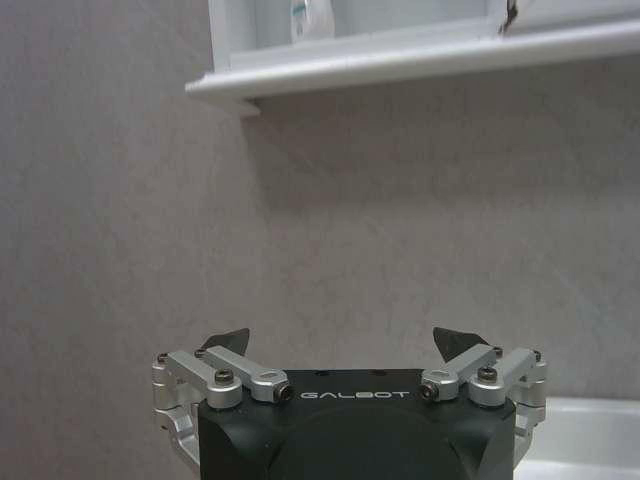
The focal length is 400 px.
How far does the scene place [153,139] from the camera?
1.678ft

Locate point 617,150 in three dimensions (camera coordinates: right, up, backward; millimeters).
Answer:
(301, 97, -398)

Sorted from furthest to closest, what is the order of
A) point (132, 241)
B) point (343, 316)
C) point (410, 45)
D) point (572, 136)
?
point (132, 241), point (343, 316), point (572, 136), point (410, 45)

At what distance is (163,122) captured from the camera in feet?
1.655

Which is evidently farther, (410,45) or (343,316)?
(343,316)

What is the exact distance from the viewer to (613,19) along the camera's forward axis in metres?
0.293

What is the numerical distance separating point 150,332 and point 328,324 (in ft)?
0.870

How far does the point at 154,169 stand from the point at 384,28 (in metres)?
0.334

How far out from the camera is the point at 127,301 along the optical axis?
564mm

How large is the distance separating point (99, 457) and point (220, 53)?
63.9cm

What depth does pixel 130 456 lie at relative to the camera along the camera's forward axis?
2.005ft

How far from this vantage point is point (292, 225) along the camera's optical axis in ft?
1.604

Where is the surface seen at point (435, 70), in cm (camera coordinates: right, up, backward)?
(10.3, 16.0, -35.8)

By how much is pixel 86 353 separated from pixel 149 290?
0.527 feet

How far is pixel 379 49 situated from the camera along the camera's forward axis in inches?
13.04

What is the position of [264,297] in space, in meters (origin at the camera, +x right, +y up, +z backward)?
(-0.076, -0.068, -0.514)

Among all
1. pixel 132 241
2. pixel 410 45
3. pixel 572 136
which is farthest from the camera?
pixel 132 241

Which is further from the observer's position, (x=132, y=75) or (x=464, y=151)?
(x=132, y=75)

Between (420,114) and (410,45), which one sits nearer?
(410,45)

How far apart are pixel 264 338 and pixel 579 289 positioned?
379 millimetres

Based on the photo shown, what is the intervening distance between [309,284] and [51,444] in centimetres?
53.4

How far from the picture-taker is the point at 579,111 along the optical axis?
400 millimetres

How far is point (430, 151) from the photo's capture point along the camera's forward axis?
43.8 cm
